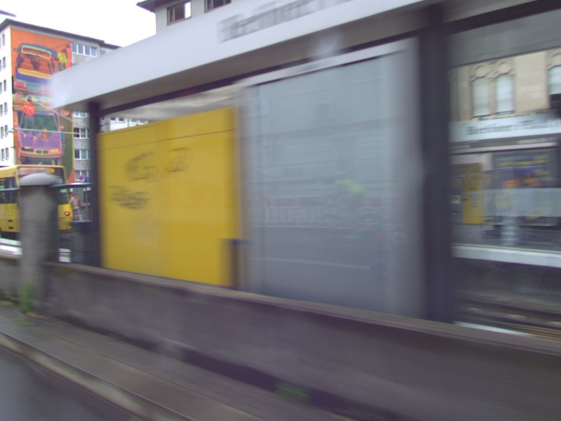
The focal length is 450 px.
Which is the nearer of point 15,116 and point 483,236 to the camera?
point 483,236

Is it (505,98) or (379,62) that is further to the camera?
(379,62)

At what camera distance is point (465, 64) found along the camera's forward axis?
107 inches

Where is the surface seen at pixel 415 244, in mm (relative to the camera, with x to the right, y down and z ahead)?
(816, 199, 2901)

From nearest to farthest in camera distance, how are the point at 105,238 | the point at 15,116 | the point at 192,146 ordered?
the point at 192,146, the point at 105,238, the point at 15,116

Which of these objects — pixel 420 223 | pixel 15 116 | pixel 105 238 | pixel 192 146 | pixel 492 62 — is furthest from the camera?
pixel 15 116

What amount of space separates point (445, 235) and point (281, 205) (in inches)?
45.8

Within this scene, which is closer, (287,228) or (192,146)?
(287,228)

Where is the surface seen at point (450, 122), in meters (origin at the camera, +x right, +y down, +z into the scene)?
(1.00, -0.51, 2.80)

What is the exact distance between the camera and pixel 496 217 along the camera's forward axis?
9.18 feet

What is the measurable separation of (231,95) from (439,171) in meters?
2.88

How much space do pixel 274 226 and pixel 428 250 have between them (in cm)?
114

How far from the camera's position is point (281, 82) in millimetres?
3389

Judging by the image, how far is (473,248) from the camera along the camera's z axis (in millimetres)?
2777

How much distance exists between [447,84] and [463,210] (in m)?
0.73

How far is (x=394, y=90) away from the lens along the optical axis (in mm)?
2938

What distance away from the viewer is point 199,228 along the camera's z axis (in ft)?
13.4

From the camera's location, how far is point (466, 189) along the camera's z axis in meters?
2.77

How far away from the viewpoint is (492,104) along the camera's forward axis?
2.64 m

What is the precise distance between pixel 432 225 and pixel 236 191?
1638mm

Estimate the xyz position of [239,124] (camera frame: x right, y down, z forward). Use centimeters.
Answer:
(-36, -73, 385)

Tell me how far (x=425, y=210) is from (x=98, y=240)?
3.63 m

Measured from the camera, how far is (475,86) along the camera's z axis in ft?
9.08
